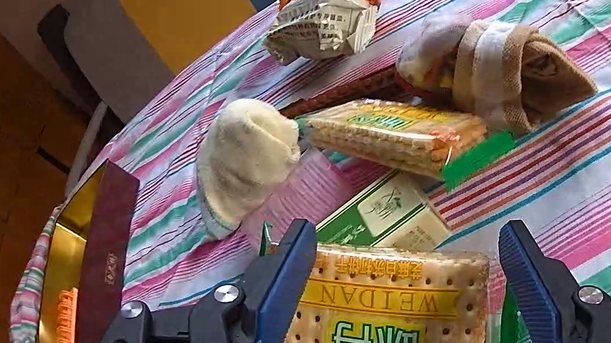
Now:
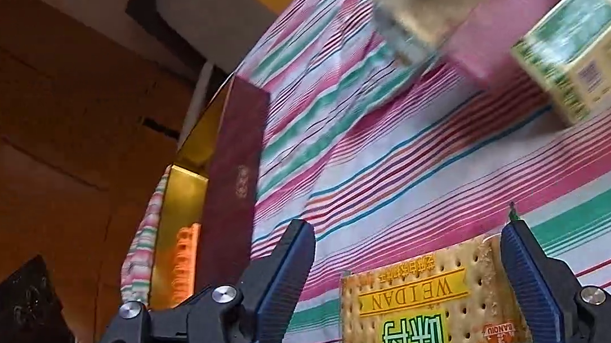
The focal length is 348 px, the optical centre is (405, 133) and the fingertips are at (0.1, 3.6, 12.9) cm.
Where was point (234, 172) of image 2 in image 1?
[105, 255]
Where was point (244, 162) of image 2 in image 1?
[113, 249]
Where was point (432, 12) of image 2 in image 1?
[232, 199]
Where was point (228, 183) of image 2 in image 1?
[100, 262]
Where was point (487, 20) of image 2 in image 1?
[281, 208]
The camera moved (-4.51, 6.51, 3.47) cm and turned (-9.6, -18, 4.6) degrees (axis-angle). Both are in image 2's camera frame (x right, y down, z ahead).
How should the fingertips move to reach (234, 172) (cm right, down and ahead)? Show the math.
Same point in image 1: (105, 255)
Lens distortion: too large to triangulate
Estimated depth ~ 30.2 cm
Right of the camera ~ -16.4 cm
Down from the camera ~ 3.7 cm
Offset = (right, down, depth) - fingertips = (-16.4, 3.7, 30.2) - (0.1, 3.6, 12.9) = (-16.5, 0.1, 17.3) cm
Would closing now pinch that exact spot? no
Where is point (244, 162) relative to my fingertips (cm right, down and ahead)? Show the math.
Same point in image 1: (113, 249)
Lens distortion: too large to triangulate
Estimated depth ~ 31.8 cm
Right of the camera ~ -16.0 cm
Down from the camera ~ 2.9 cm
Offset = (right, down, depth) - fingertips = (-16.0, 2.9, 31.8) - (0.1, 3.6, 12.9) = (-16.1, -0.7, 18.9) cm
Would closing now pinch that exact spot? no
